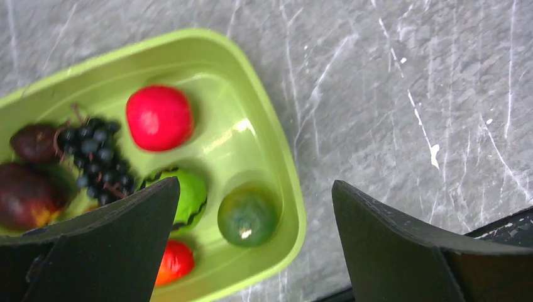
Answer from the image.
If the image were rotated by 180 degrees, would the red fruit at [158, 117] lie to the right or left of the maroon fruit at [25, 195]?
=> left
If the maroon fruit at [25, 195] slid steadily leftward across the picture while the red fruit at [158, 117] stayed put, would their side-to-side gap shrink at first?
=> no
